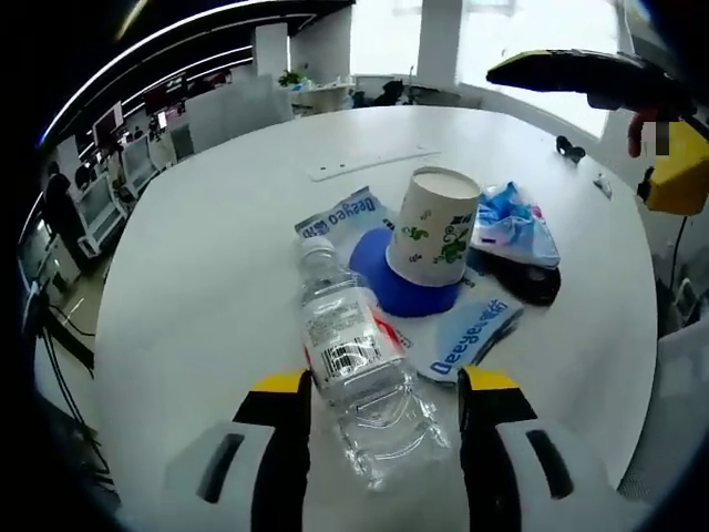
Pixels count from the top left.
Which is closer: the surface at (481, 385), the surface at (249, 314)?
the surface at (481, 385)

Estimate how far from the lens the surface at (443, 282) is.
18.9cm

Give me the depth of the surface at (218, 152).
52.1cm

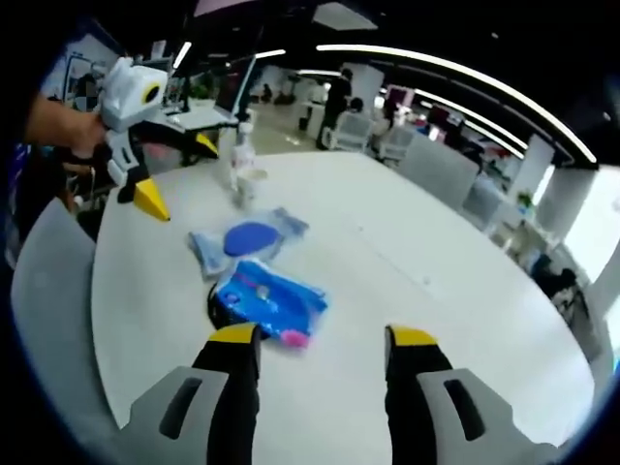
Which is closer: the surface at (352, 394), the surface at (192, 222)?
the surface at (352, 394)

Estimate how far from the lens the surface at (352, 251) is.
41.6cm

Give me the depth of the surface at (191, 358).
18.7cm

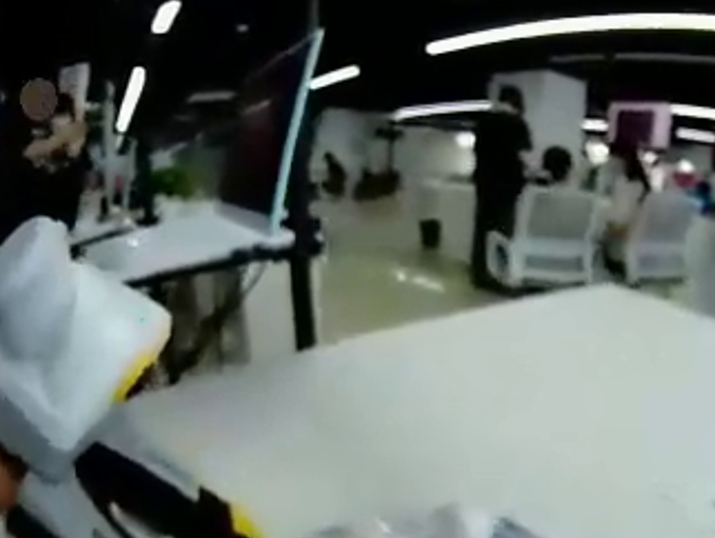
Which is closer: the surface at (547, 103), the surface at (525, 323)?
the surface at (525, 323)

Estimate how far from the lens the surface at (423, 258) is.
473.5cm

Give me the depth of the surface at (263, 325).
193.7cm

